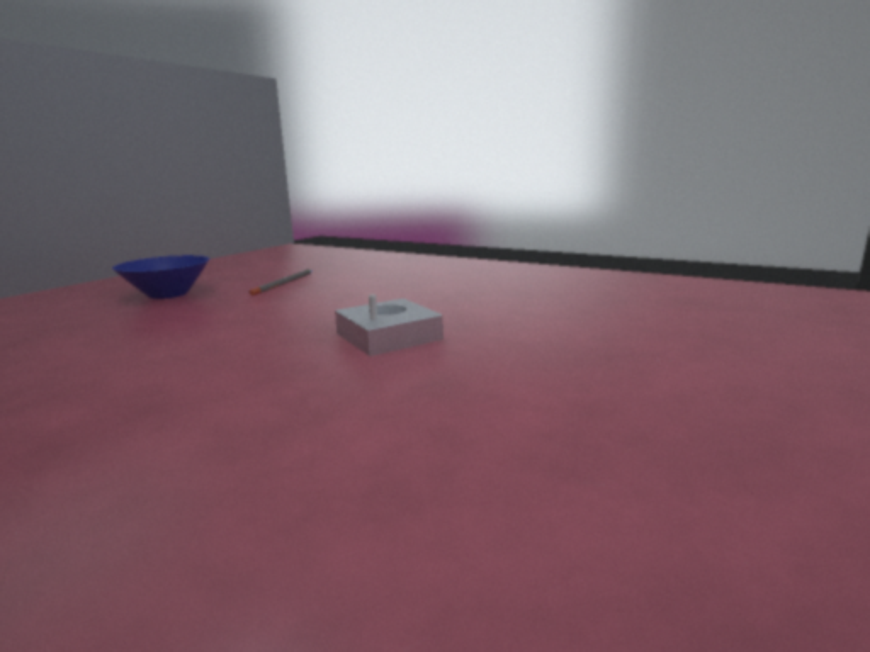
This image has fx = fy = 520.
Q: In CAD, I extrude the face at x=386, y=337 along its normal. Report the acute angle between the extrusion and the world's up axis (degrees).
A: 89
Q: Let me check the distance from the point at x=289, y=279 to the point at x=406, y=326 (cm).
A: 31.1
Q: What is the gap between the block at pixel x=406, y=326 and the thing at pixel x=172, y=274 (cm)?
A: 23.9
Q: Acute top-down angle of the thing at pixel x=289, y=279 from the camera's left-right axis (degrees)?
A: 71
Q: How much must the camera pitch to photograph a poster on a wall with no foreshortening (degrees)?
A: 18
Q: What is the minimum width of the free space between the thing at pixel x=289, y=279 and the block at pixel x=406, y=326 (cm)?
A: 19.6
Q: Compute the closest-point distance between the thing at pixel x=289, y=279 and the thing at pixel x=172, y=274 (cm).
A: 6.3
